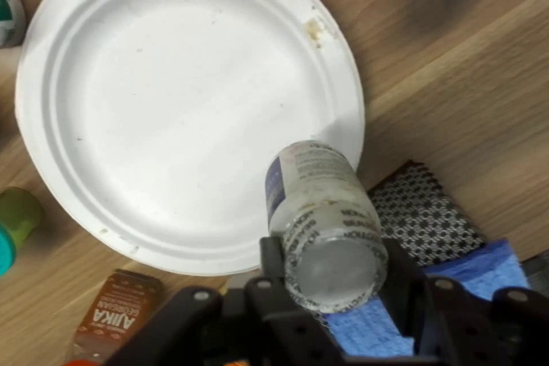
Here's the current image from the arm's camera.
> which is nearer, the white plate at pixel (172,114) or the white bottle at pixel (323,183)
the white bottle
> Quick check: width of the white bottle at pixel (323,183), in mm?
38 mm
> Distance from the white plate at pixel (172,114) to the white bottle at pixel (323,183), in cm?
15.0 cm
